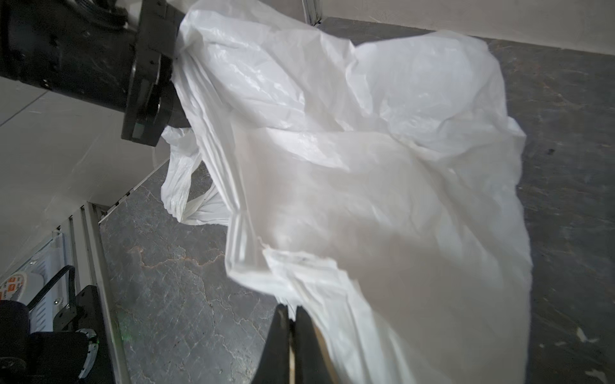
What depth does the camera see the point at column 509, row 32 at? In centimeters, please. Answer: Roughly 34.8 centimeters.
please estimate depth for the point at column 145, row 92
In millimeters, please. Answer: I'd estimate 142 millimeters.
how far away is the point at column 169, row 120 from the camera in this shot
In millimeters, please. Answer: Looks like 155 millimeters.
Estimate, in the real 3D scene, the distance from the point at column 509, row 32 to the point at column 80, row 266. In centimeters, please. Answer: Looks like 82.9 centimeters.
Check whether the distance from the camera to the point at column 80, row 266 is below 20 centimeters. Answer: Nope
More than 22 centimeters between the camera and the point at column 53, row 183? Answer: Yep
